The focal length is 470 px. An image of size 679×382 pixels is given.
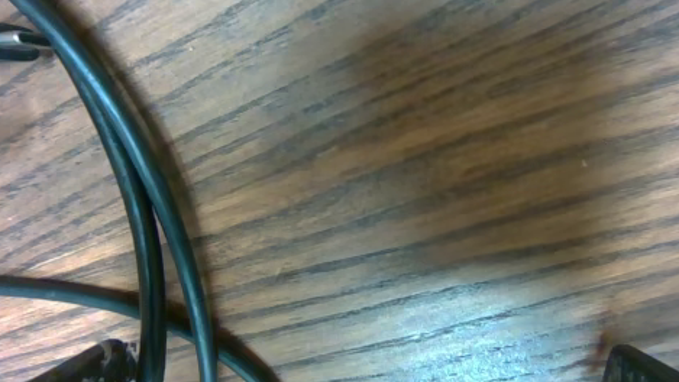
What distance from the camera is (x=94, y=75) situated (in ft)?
0.305

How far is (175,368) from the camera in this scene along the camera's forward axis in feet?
0.388

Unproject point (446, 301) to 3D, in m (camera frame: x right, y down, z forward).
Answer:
(0.023, 0.024, 0.099)

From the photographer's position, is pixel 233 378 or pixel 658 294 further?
pixel 233 378

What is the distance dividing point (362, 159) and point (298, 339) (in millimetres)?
46

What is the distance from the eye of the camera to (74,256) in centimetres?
11.3

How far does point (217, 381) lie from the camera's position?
0.385 feet

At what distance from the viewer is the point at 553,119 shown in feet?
0.274

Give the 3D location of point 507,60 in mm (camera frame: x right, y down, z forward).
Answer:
(30, -24, 82)

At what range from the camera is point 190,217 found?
0.342 feet

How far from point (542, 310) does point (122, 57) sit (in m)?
0.100

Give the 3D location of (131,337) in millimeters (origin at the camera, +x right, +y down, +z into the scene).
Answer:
(-50, 36, 118)

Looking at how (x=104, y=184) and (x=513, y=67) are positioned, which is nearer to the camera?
(x=513, y=67)

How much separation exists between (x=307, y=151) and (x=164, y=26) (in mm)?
36

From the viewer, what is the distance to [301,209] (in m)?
0.099

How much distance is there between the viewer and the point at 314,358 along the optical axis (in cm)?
11.0

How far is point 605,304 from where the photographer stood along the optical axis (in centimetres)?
9.3

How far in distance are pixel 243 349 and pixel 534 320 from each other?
0.219 ft

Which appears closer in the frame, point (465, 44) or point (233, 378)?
point (465, 44)

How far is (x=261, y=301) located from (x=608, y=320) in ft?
0.247

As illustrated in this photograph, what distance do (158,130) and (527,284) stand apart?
8.2 cm
